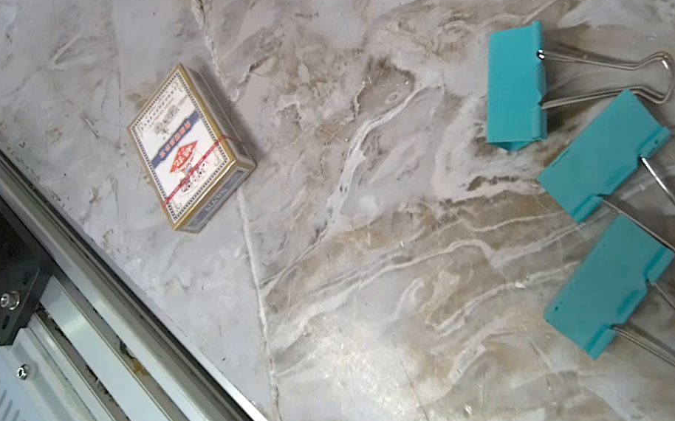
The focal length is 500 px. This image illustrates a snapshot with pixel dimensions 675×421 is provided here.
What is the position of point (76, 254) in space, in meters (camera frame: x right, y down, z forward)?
(-0.188, 0.028, 0.387)

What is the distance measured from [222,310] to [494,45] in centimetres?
20.8

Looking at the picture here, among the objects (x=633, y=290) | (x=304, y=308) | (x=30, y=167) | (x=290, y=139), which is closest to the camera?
(x=633, y=290)

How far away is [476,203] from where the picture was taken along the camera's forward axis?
0.770 feet

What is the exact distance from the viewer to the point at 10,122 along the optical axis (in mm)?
465

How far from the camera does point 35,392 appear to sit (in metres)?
0.379

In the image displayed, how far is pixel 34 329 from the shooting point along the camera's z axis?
39.5 cm

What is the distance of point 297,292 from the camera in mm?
282

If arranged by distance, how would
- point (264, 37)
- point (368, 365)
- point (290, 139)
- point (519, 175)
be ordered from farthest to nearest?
point (264, 37)
point (290, 139)
point (368, 365)
point (519, 175)

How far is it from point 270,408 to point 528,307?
14.8 cm

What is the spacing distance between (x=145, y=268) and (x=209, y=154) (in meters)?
0.093

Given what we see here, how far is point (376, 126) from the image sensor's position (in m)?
0.269

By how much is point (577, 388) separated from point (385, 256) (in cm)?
10.4

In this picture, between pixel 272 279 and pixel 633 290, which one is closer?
pixel 633 290

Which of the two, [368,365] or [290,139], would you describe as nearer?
[368,365]

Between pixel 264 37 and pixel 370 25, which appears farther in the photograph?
pixel 264 37

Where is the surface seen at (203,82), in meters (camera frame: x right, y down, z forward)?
(-0.088, -0.081, 0.340)

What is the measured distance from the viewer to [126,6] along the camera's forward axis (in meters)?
0.403

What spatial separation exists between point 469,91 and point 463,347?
117 millimetres

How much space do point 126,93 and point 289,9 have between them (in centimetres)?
15.0

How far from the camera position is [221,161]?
300mm

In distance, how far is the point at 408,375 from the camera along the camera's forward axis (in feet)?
0.795

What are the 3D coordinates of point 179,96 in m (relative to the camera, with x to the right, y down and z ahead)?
(-0.100, -0.069, 0.328)
